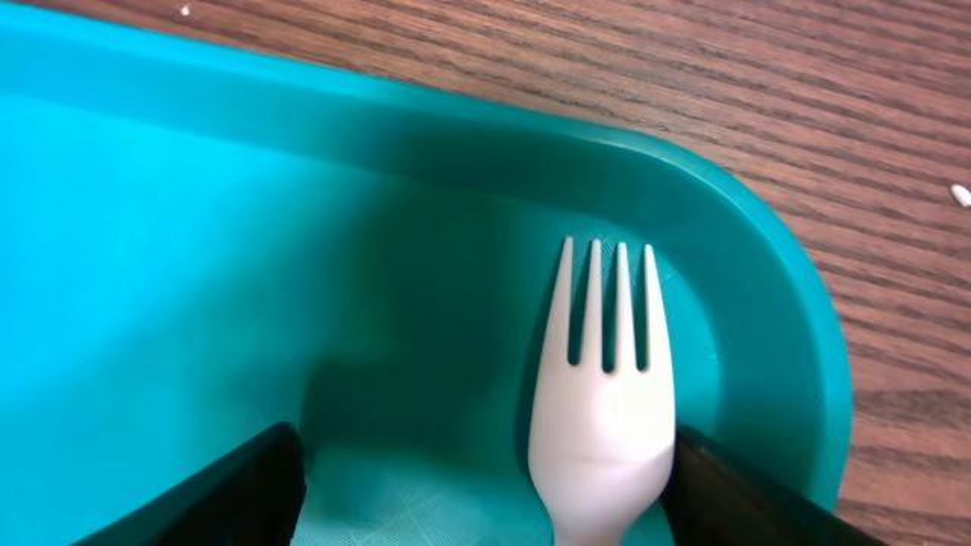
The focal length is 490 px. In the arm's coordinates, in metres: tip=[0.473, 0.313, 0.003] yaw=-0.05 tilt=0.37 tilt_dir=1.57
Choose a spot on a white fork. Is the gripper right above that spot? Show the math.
White fork: pixel (601, 429)
Where the gripper would land: (480, 441)
Offset right in the picture: about 0.022 m
Offset up in the picture: about 0.007 m
Picture right, in the arm's axes = (cos(yaw), sin(yaw)) = (cos(-0.05), sin(-0.05)) = (0.999, -0.050)
Picture up, in the arm's axes = (-sin(yaw), cos(yaw)) = (0.050, 0.999)
Move = offset right * picture right + offset up * picture up = 0.022 * (0.999, -0.050) + 0.007 * (0.050, 0.999) = (0.022, 0.006) m
New position = tip + move = (0.473, 0.313) + (0.022, 0.006) = (0.495, 0.319) m
Distance to move = sqrt(0.022^2 + 0.006^2) = 0.023 m
Lined up (within 0.02 m)? 0.023 >= 0.02, so no
